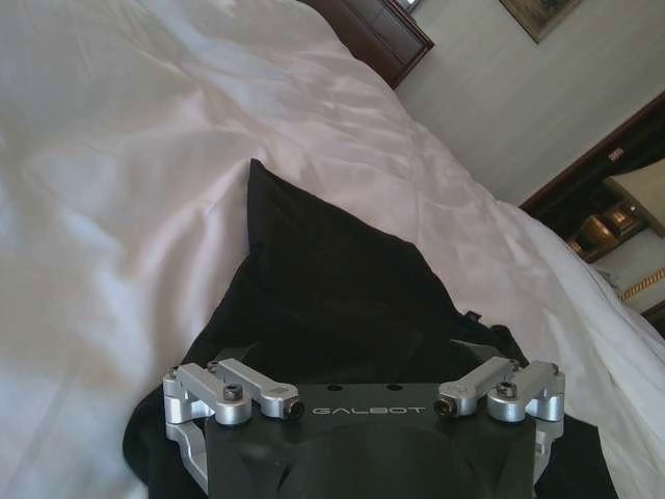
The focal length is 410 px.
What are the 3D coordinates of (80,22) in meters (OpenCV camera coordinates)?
(-0.173, -0.158, 0.277)

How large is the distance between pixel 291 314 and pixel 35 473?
14.4cm

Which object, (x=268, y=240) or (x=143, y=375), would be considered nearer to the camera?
(x=143, y=375)

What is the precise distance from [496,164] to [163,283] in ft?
12.061

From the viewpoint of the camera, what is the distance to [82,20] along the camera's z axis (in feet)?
0.919

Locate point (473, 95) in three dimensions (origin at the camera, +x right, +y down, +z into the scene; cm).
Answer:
(110.1, -126.8, 324.9)

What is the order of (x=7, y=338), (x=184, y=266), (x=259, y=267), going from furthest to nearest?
(x=259, y=267)
(x=184, y=266)
(x=7, y=338)

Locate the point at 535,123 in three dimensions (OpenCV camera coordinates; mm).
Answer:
(1624, -1062, 3298)

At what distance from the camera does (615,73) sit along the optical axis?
306.7 cm

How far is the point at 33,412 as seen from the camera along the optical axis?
141mm

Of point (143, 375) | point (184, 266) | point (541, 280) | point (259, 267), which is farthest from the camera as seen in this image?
point (541, 280)

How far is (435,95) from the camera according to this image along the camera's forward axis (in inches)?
129.06

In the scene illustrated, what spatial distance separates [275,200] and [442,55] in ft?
10.789

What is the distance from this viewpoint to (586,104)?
3190 millimetres

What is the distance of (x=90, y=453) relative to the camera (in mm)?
146

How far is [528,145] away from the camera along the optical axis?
3384 mm

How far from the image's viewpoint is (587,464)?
0.445 meters

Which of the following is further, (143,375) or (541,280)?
(541,280)

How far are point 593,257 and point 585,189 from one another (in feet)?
3.971

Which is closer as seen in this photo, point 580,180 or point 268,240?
point 268,240

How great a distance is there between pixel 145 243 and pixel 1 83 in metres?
0.101

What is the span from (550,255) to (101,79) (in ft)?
4.508

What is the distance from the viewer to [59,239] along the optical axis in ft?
0.620
